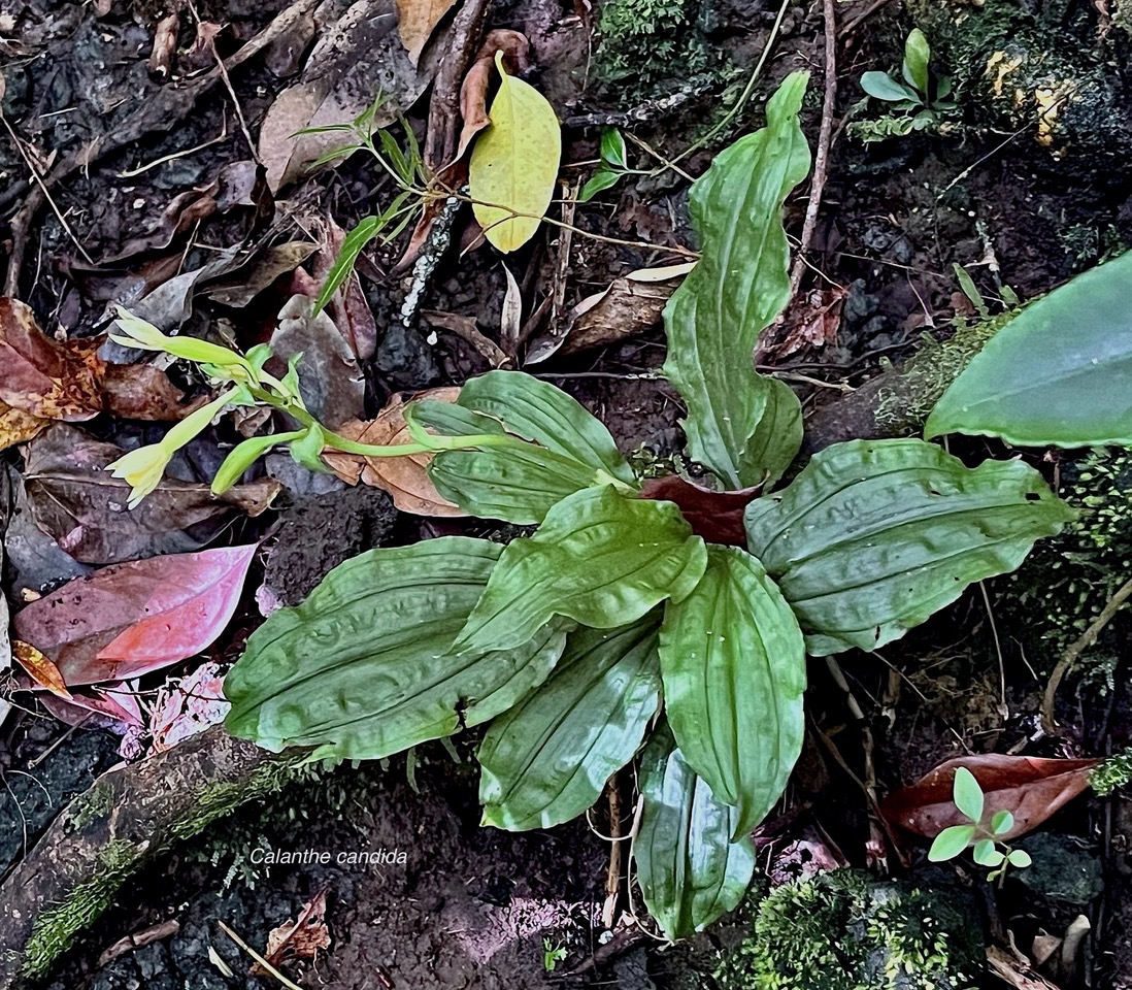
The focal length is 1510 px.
How far is the young green sprout @ (x=977, y=831) to the yellow fallen leaf @ (x=515, y=163)?
13.6 inches or so.
How far is the fallen dead leaf @ (x=103, y=501) to the green pleated leaf @ (x=739, y=300)?
11.8 inches or so.
How far is the red fallen leaf @ (x=137, y=615) to the dry brown leaf @ (x=612, y=312)?
9.6 inches or so.
How far is the point at (x=61, y=366) to the point at (x=38, y=595)?
4.1 inches or so.
How far is the point at (x=906, y=89) to the point at (x=193, y=46)?
13.9 inches or so.
Which is closer to the camera if you compare the green pleated leaf @ (x=739, y=300) and the point at (x=61, y=366)?
Pretty sure it's the green pleated leaf @ (x=739, y=300).
